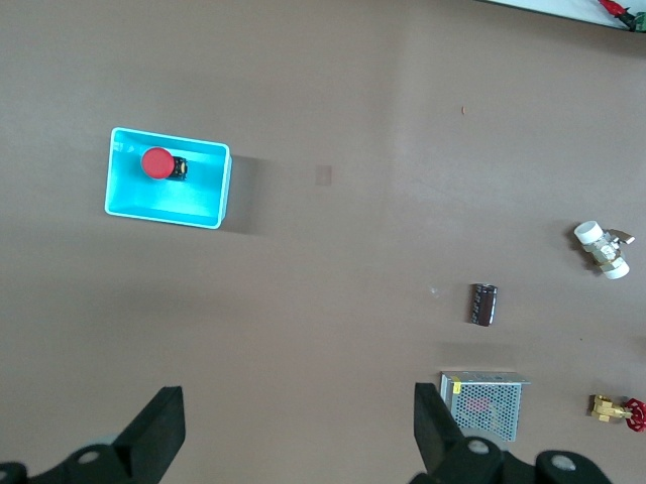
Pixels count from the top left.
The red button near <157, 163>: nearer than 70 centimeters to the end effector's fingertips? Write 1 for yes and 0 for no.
1
